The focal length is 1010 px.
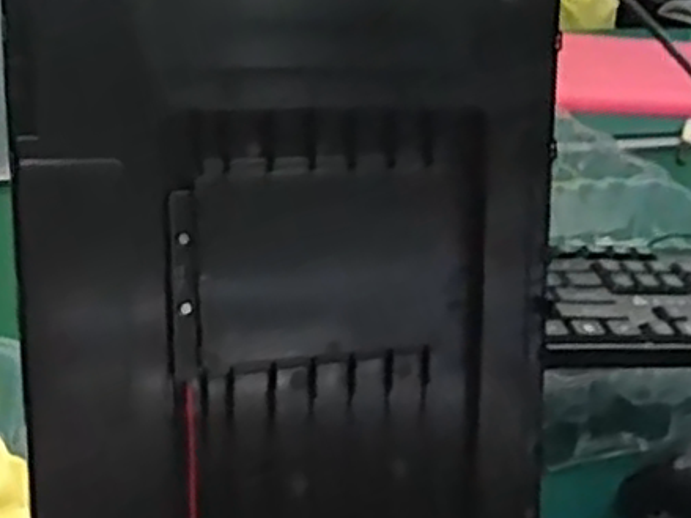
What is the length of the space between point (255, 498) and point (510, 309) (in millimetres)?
149

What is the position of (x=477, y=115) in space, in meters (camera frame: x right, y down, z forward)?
(0.057, -0.063, 0.453)

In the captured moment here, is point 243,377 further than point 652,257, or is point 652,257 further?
point 652,257

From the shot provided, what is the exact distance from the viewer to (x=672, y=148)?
3.840 ft

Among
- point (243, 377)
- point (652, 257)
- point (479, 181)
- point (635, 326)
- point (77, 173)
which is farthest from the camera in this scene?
point (652, 257)

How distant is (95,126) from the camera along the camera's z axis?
374 mm

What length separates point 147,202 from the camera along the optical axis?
0.39 m

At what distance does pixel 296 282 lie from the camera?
0.42 meters

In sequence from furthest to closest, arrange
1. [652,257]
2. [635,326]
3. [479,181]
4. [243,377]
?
[652,257] > [635,326] > [479,181] > [243,377]

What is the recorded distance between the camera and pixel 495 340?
1.560ft

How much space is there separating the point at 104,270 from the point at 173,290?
0.03m

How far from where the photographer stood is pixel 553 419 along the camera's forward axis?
63.4 cm

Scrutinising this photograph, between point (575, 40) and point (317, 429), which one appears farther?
point (575, 40)

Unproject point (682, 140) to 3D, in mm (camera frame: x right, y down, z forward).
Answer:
(376, -131, 1176)

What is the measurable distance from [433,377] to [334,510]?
0.246ft

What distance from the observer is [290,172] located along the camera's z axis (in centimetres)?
41.9

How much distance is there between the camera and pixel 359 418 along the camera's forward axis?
0.45 metres

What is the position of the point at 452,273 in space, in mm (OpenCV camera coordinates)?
(48, 7, 459)

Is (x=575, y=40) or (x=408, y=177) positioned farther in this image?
(x=575, y=40)

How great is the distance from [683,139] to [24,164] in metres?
0.96

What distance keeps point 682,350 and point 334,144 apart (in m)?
0.29

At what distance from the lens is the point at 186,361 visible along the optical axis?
0.40 metres

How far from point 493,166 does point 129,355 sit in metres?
0.18
